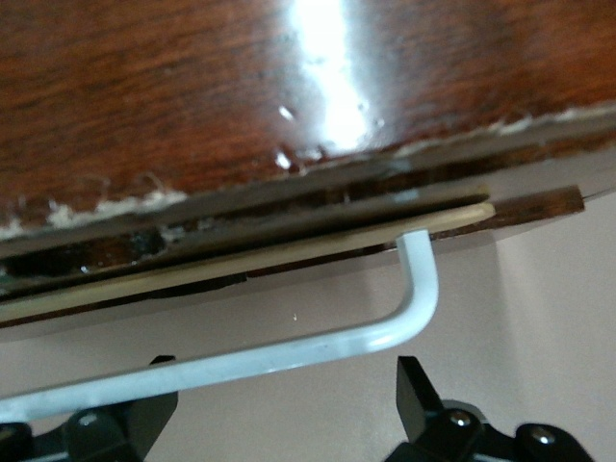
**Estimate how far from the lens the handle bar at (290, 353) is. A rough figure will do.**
4in

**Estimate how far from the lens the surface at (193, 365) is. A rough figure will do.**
4in

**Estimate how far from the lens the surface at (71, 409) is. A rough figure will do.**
4in

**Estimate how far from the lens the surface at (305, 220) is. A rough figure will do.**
3in

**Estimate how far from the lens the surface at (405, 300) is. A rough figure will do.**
4in

